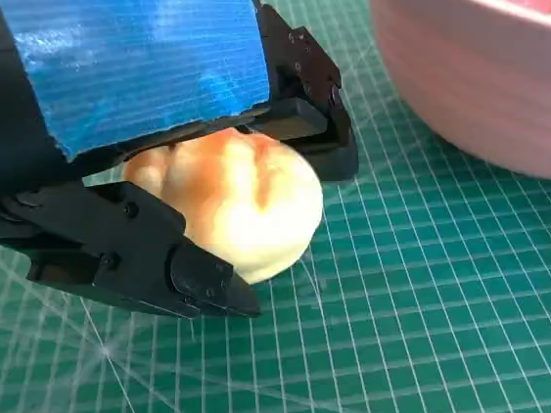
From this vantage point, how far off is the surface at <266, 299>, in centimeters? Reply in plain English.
The camera is separated from the surface at <266, 299> by 15.9 cm.
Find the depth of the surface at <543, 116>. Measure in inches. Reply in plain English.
The surface at <543, 116> sits 5.0 in from the camera.
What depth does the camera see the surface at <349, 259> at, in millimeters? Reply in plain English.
From the viewpoint of this photo, the surface at <349, 259> is 168 mm away.
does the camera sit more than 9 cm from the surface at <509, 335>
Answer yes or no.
yes
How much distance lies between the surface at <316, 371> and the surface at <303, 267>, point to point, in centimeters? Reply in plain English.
Between the surface at <316, 371> and the surface at <303, 267>, the distance is 4.3 cm.
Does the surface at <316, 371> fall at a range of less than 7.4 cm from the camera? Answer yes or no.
no
